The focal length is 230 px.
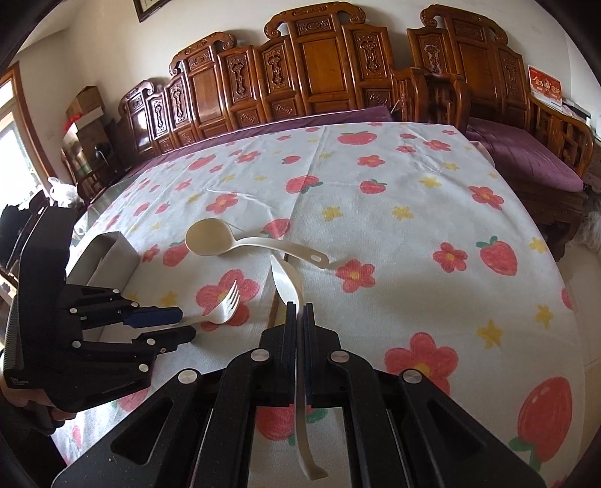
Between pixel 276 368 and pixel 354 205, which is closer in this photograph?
pixel 276 368

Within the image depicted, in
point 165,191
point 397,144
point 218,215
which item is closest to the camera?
point 218,215

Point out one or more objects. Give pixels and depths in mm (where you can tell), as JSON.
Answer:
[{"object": "white spoon", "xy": [287, 285], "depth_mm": 162}, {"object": "purple-cushioned bench", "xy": [526, 158]}]

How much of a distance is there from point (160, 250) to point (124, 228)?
8.25 inches

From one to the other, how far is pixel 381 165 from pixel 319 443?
0.345 meters

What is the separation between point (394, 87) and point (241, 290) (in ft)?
3.545

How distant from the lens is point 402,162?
312 mm

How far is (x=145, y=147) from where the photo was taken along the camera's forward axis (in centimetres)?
137.7

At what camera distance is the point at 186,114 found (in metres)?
1.164

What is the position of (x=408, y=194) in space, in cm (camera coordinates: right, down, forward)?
(13.5, -7.3, 25.7)

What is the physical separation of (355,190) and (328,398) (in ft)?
0.859

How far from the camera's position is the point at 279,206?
294mm

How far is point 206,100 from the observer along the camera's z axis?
1.089 meters

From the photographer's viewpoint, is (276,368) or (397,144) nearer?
(276,368)

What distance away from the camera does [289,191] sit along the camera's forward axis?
1.033 ft

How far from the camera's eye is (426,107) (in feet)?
1.468

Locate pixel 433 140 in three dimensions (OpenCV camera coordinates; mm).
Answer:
(260, -218, 354)

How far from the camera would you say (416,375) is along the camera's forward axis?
6.4 centimetres
